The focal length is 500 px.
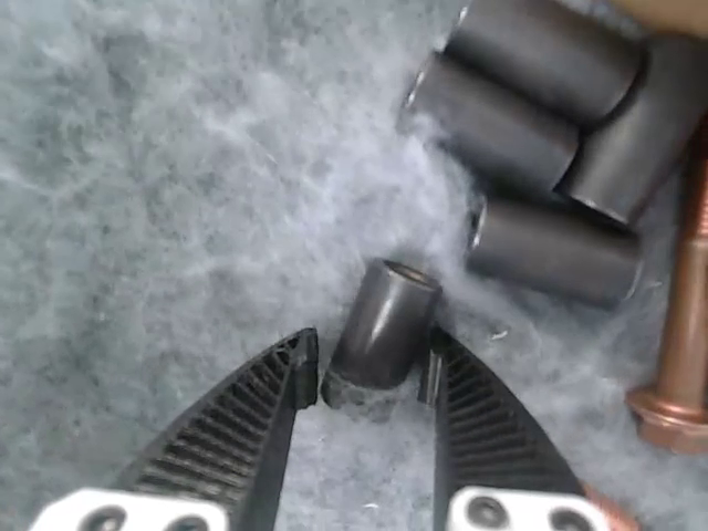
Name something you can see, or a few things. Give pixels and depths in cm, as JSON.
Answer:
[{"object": "black sleeve", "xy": [389, 315], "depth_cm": 11.2}, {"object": "copper bolt", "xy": [677, 333], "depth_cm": 11.6}]

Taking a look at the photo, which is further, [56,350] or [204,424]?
[56,350]

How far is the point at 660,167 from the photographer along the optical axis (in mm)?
103

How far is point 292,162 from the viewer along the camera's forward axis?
12.3cm

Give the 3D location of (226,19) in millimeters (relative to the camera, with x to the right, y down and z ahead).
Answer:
(-33, -58, 118)

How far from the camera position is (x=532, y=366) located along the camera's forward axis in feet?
0.413

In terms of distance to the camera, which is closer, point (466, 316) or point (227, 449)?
point (227, 449)

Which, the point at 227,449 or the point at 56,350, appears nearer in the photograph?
the point at 227,449

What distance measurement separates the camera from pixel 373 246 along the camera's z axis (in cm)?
12.4

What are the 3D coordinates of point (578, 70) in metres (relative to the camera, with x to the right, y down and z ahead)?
(0.042, -0.039, 0.099)

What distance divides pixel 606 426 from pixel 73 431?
0.143 metres

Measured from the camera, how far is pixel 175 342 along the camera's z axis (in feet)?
0.436

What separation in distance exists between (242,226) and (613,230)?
0.087 m

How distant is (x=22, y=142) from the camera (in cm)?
12.7

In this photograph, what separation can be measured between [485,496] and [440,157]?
7.3 cm

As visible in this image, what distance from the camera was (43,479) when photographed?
14.3 cm

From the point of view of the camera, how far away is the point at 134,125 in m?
0.124
